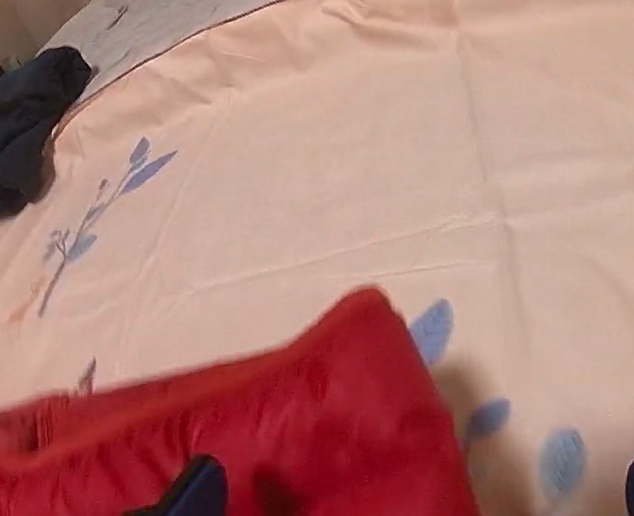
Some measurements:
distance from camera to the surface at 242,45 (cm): 50.2
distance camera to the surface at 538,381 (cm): 18.8
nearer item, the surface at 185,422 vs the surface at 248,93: surface at 185,422
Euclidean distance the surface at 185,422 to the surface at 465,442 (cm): 10.7
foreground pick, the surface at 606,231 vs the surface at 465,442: surface at 465,442
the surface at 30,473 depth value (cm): 17.4
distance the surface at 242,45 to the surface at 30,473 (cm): 44.6
